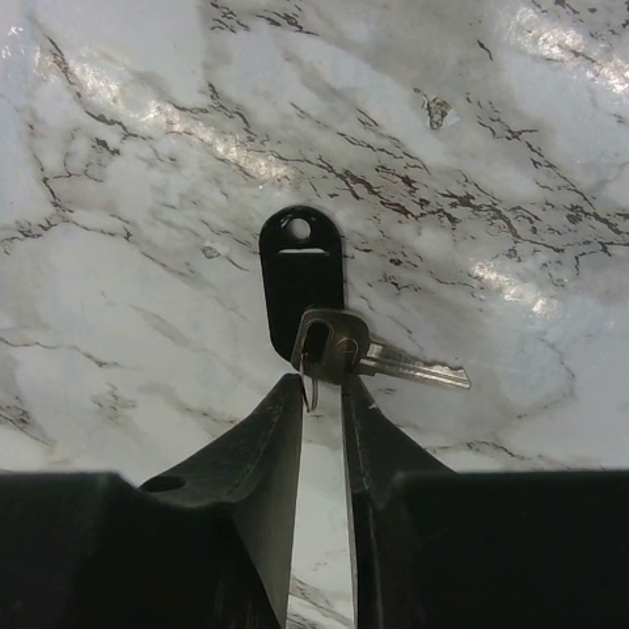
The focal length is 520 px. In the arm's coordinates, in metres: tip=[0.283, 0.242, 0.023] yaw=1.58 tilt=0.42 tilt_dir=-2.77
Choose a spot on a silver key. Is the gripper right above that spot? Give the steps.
Silver key: at (333, 346)
Where the gripper would land: (322, 378)
Offset right in the image ≈ 0.003 m
Offset up in the image ≈ 0.011 m
Image right, in the arm's axes = (cos(yaw), sin(yaw)) = (cos(1.58), sin(1.58)) = (-0.009, 1.000)
Image up, in the arm's axes = (-sin(yaw), cos(yaw)) = (-1.000, -0.009)
Move = offset right × image right + offset up × image up = 0.003 × (-0.009, 1.000) + 0.011 × (-1.000, -0.009) = (-0.011, 0.003) m
New position = tip + move = (0.283, 0.242) + (-0.011, 0.003) = (0.272, 0.245) m
Distance to move = √((-0.011)² + 0.003²) = 0.011 m
Lined up (within 0.02 m)? 0.011 < 0.02, so yes
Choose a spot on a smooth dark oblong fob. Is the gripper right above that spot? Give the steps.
Smooth dark oblong fob: at (302, 249)
Where the gripper would land: (322, 378)
Offset right in the image ≈ -0.006 m
Offset up in the image ≈ 0.039 m
Image right, in the arm's axes = (cos(yaw), sin(yaw)) = (cos(1.58), sin(1.58)) = (-0.009, 1.000)
Image up, in the arm's axes = (-sin(yaw), cos(yaw)) = (-1.000, -0.009)
Move = offset right × image right + offset up × image up = -0.006 × (-0.009, 1.000) + 0.039 × (-1.000, -0.009) = (-0.039, -0.006) m
New position = tip + move = (0.283, 0.242) + (-0.039, -0.006) = (0.244, 0.236) m
Distance to move = √((-0.039)² + (-0.006)²) = 0.039 m
Lined up (within 0.02 m)? 0.039 ≥ 0.02, so no
